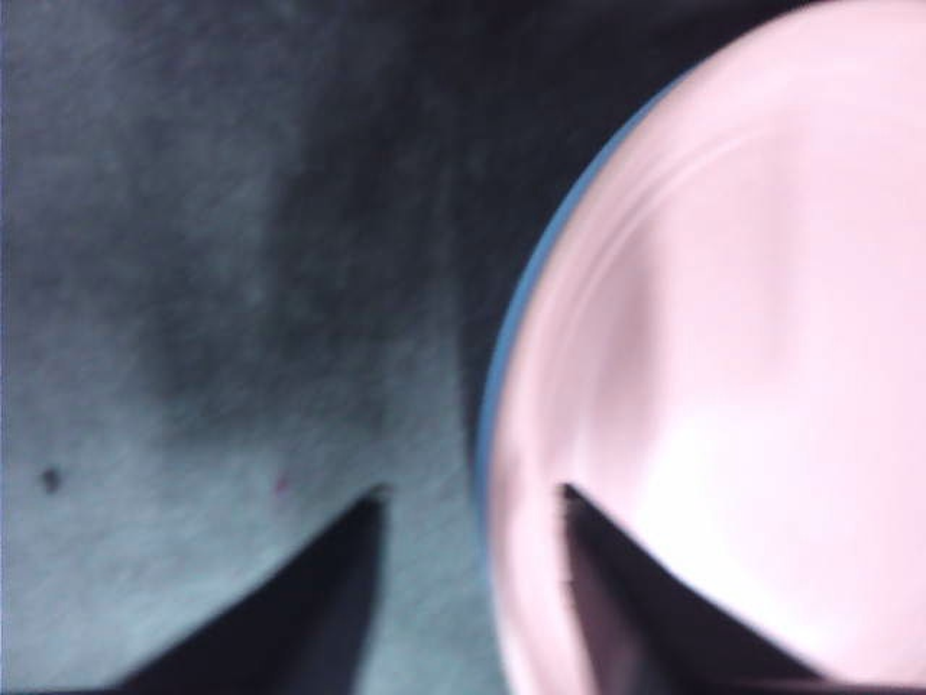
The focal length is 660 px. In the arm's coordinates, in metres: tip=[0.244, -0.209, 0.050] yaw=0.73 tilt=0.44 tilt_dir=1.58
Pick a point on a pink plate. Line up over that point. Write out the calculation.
Pink plate: pixel (724, 364)
Going straight down, the gripper lands at: (441, 473)
Offset right in the picture ≈ 0.071 m
Offset up in the picture ≈ 0.024 m
Picture right, in the arm's axes = (cos(yaw), sin(yaw)) = (cos(0.73), sin(0.73)) = (0.745, 0.667)
Picture up, in the arm's axes = (-sin(yaw), cos(yaw)) = (-0.667, 0.745)
Move = offset right · picture right + offset up · picture up = 0.071 · (0.745, 0.667) + 0.024 · (-0.667, 0.745) = (0.037, 0.065) m
New position = tip + move = (0.244, -0.209) + (0.037, 0.065) = (0.281, -0.144) m
Length of the move = √(0.037² + 0.065²) = 0.075 m
Lined up before moving (within 0.02 m)? 0.075 ≥ 0.02, so no
